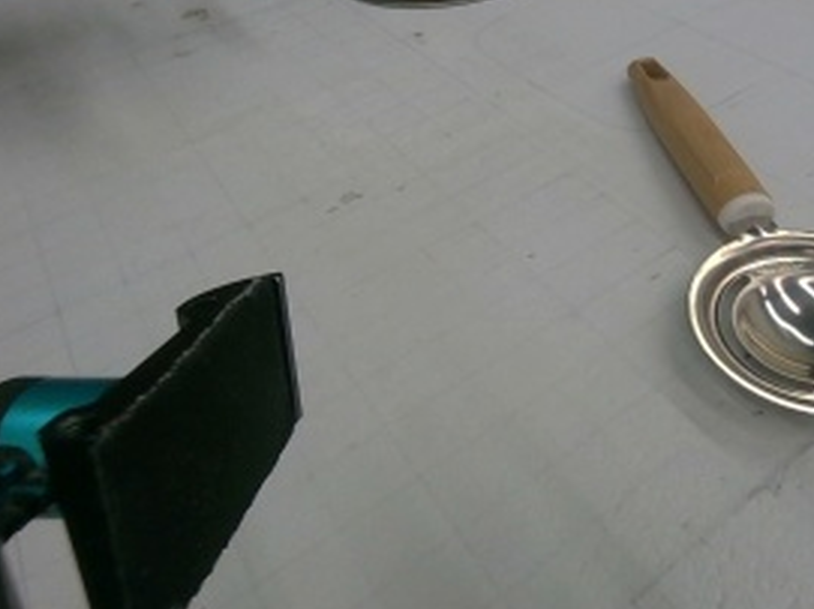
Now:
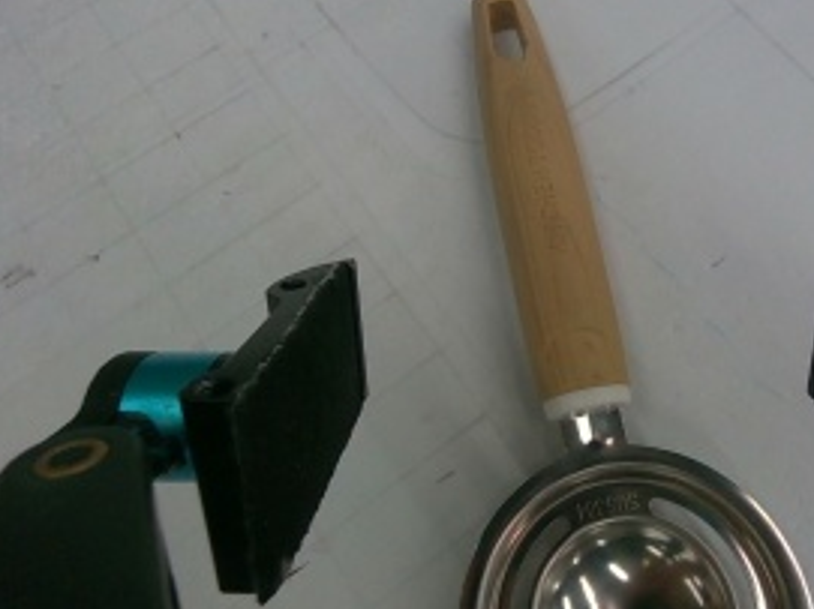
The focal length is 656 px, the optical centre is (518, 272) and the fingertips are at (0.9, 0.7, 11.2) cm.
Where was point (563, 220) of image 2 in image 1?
[712, 130]
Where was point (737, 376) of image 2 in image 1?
out of view
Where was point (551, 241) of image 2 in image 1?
[707, 139]
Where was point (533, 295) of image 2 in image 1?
[700, 166]
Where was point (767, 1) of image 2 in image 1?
[807, 67]
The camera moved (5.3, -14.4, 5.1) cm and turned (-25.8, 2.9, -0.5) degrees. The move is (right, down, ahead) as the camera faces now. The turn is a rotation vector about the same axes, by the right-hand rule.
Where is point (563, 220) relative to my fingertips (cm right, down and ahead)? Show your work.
Same point in image 1: (712, 130)
Lens distortion: small
Without the rotation = (712, 130) rotated by (25.8, -2.9, 0.5) degrees = (720, -233)
Shift in y = -233 - 220 = -453 px
Pixels from centre = -233 - 272 = -505 px
Depth = (focal length * move down - pixels from centre * move ahead) / shift = (656 * (-14.4) - (-505) * 5.1) / (-453) = (-9446.4 - (-2575.5)) / (-453) = -6870.9 / (-453) = 15.2 cm
Right of the camera = (x - centre x) * depth / focal length = (563 - 518) * 15.2 / 656 = 1.0 cm
Down from the camera = (y - centre y) * depth / focal length = (220 - 272) * 15.2 / 656 = -1.2 cm
From the fingertips = (right, down, depth) - fingertips = (1.0, -1.2, 15.2) - (0.9, 0.7, 11.2) = (0.1, -1.9, 4.0) cm
Would the fingertips close on that exact spot? no
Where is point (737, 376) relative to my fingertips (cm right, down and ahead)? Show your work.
Same point in image 1: out of view, so can't triangulate
Depth by eye ≈ 15.9 cm
Right of the camera = (x - centre x) * depth / focal length = (737 - 518) * 15.9 / 656 = 5.3 cm
Down from the camera = (y - centre y) * depth / focal length = (376 - 272) * 15.9 / 656 = 2.5 cm
From the fingertips = (right, down, depth) - fingertips = (5.3, 2.5, 15.9) - (0.9, 0.7, 11.2) = (4.4, 1.8, 4.7) cm
Would the fingertips close on that exact spot? no
